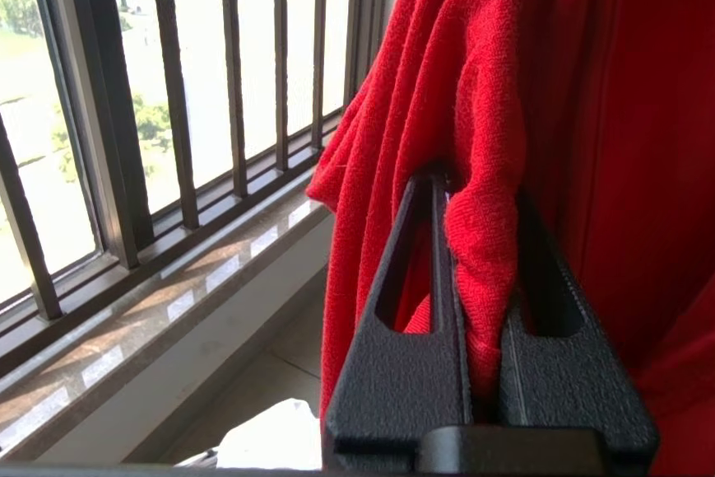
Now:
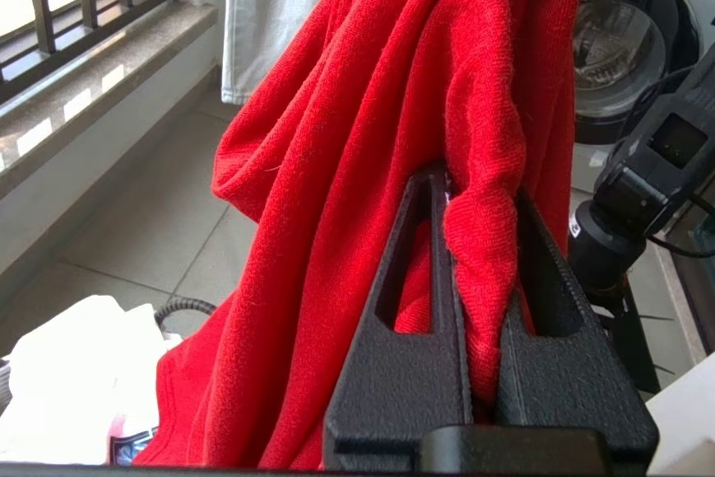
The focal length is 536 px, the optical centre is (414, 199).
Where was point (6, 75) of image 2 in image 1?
[250, 189]
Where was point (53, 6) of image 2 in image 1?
[290, 131]
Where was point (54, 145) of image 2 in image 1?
[277, 250]
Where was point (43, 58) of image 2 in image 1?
[278, 175]
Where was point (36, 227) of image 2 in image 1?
[255, 321]
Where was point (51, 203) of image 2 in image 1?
[269, 301]
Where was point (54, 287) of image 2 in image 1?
[262, 377]
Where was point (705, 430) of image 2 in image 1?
out of view
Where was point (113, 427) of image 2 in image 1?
out of view
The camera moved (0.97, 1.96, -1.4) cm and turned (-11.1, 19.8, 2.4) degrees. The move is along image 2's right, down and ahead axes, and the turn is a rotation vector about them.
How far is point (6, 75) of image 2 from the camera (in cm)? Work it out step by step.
Match in image 1: (250, 189)
Lens distortion: small
Without the rotation = (250, 189) rotated by (11.1, -19.8, -2.4) degrees = (2, 83)
Shift in y = 83 - 75 = 8 px, too small to triangulate
Estimated depth ~ 90.8 cm
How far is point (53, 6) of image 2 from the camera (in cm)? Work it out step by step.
Match in image 1: (290, 131)
Lens distortion: small
Without the rotation = (290, 131) rotated by (11.1, -19.8, -2.4) degrees = (49, 10)
Shift in x = 49 - 53 = -4 px, too small to triangulate
Estimated depth ~ 103.5 cm
